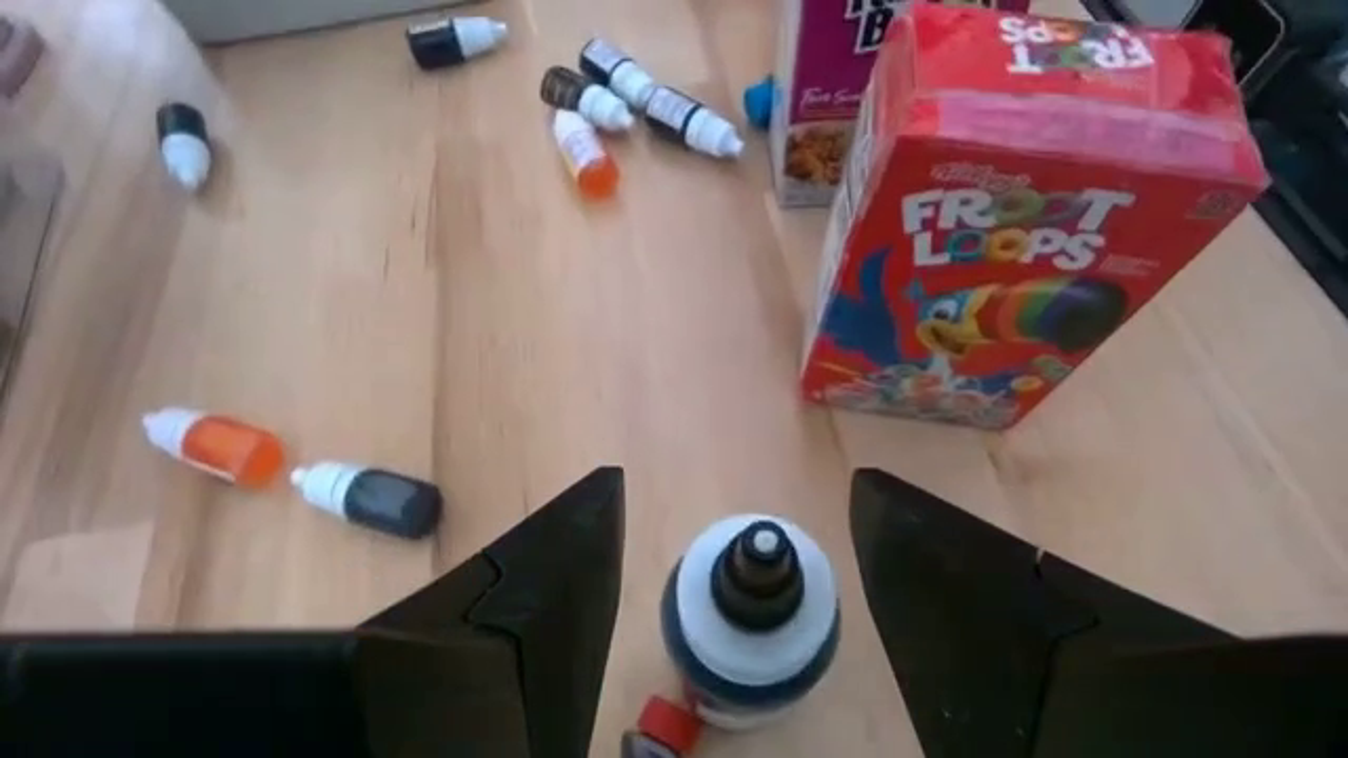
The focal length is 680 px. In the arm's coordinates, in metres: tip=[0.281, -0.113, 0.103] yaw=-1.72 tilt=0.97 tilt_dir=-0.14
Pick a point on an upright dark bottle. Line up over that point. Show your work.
Upright dark bottle: pixel (750, 617)
Where the gripper would land: (740, 523)
Offset right in the picture ~ 0.000 m
Offset up in the picture ~ -0.016 m
Picture right, in the arm's axes = (cos(yaw), sin(yaw)) = (cos(-1.72), sin(-1.72)) = (-0.149, -0.989)
Picture up, in the arm's axes = (-sin(yaw), cos(yaw)) = (0.989, -0.149)
Move = offset right * picture right + offset up * picture up = 0.000 * (-0.149, -0.989) + (-0.016) * (0.989, -0.149) = (-0.016, 0.002) m
New position = tip + move = (0.281, -0.113) + (-0.016, 0.002) = (0.265, -0.111) m
Length of the move = sqrt((-0.016)**2 + 0.002**2) = 0.016 m
Lined up before the move (within 0.02 m)? 0.016 < 0.02, so yes
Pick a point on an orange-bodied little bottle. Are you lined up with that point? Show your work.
Orange-bodied little bottle: pixel (217, 447)
Where the gripper would land: (740, 523)
Offset right in the picture ~ -0.162 m
Offset up in the picture ~ 0.063 m
Picture right, in the arm's axes = (cos(yaw), sin(yaw)) = (cos(-1.72), sin(-1.72)) = (-0.149, -0.989)
Picture up, in the arm's axes = (-sin(yaw), cos(yaw)) = (0.989, -0.149)
Move = offset right * picture right + offset up * picture up = -0.162 * (-0.149, -0.989) + 0.063 * (0.989, -0.149) = (0.086, 0.151) m
New position = tip + move = (0.281, -0.113) + (0.086, 0.151) = (0.367, 0.038) m
Length of the move = sqrt(0.086**2 + 0.151**2) = 0.174 m
Lined up (within 0.02 m)? 0.174 >= 0.02, so no
